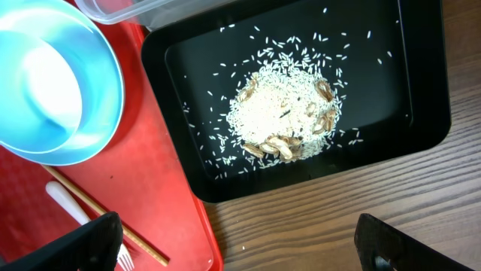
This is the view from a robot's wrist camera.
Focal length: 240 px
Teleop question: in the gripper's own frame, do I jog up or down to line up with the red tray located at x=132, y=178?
Down
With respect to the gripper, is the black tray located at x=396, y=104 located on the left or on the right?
Right
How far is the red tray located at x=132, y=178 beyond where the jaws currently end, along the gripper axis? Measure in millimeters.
185 millimeters
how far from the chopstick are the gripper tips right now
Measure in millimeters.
306 millimeters
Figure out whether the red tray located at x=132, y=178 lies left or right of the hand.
Left
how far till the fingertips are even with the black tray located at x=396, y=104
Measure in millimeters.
188 millimeters
